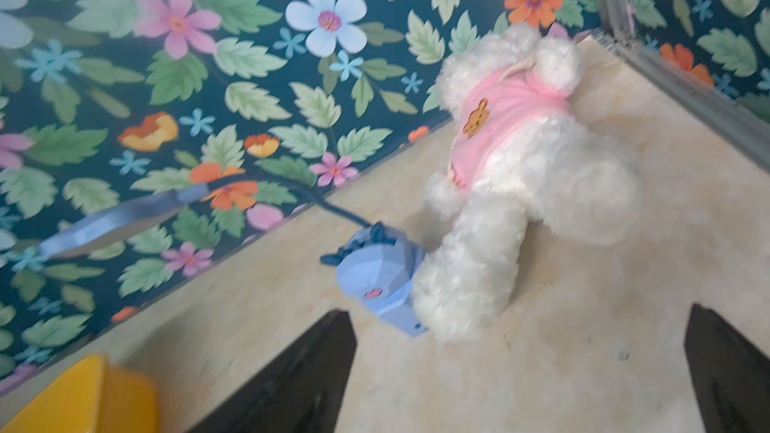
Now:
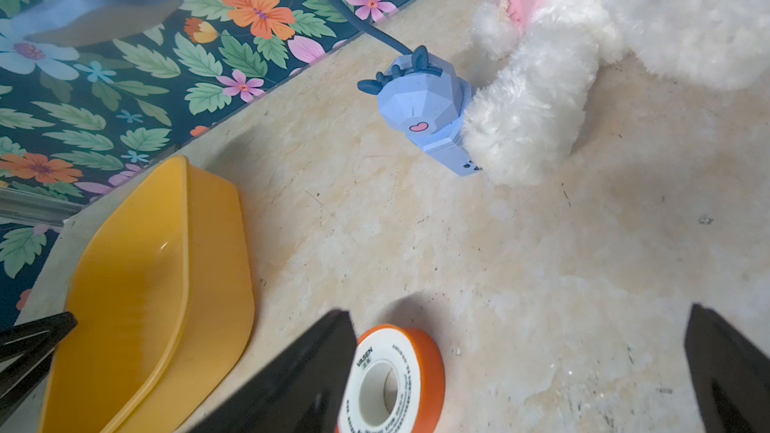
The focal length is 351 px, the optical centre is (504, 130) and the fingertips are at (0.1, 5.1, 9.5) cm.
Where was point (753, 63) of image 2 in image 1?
[611, 229]
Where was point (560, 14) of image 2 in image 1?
[493, 185]
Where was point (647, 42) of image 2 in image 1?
[547, 214]
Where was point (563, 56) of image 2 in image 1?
[495, 222]
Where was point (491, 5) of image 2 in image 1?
[440, 175]
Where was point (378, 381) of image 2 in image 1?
out of view
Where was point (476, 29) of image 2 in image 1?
[428, 196]
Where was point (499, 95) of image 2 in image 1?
[443, 259]
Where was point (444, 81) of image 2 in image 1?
[398, 249]
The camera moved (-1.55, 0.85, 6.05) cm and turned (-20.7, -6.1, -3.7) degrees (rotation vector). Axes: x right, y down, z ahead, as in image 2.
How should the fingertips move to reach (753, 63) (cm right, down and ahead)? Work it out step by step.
Same point in image 1: (611, 229)
Lens distortion: small
With the camera's turn undone = (611, 229) rotated by (20.7, 6.1, 3.7) degrees = (646, 109)
Parallax in x = 646 - 753 = -107 px
Pixels from centre = 646 - 504 = 142 px
Depth = (focal length · move right - pixels from centre · move ahead) / parallax = (351 · (-1.55) - 142 · 6.05) / (-107) = (-544.05 - 859.1) / (-107) = -1403.15 / (-107) = 13.1 cm
Right of the camera ≈ 9.3 cm
Down from the camera ≈ -2.3 cm
From the fingertips = (right, down, depth) - fingertips = (9.3, -2.3, 13.1) - (0.1, 5.1, 9.5) = (9.2, -7.4, 3.6) cm
Is that point where the fingertips would close? no
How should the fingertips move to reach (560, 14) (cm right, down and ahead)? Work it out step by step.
Same point in image 1: (493, 185)
Lens distortion: small, but non-square pixels can throw off triangulation
Depth ≈ 24.0 cm
Right of the camera ≈ 3.8 cm
Down from the camera ≈ -7.4 cm
From the fingertips = (right, down, depth) - fingertips = (3.8, -7.4, 24.0) - (0.1, 5.1, 9.5) = (3.7, -12.5, 14.5) cm
Is that point where the fingertips would close? no
